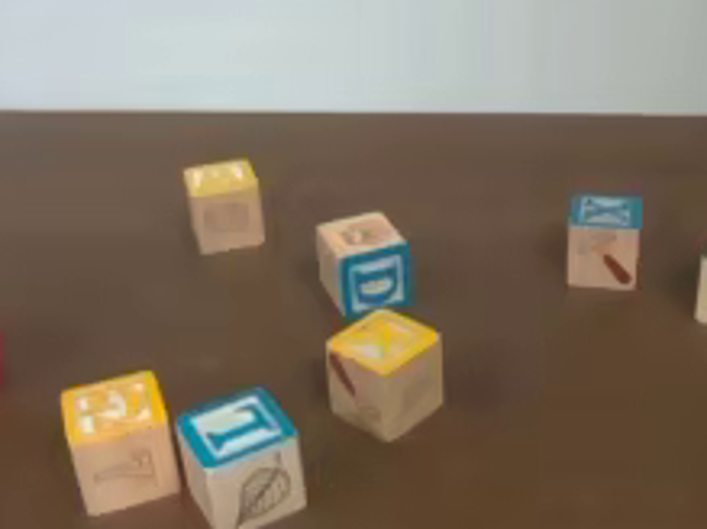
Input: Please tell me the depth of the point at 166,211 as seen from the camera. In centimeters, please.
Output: 54.1 centimeters
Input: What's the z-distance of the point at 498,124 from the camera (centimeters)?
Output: 61.0 centimeters
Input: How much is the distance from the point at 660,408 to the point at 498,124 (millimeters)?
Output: 271 millimeters
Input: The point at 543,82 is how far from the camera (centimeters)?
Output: 60.8 centimeters
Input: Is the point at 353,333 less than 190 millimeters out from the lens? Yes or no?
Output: No
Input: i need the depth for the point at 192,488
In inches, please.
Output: 13.8 inches
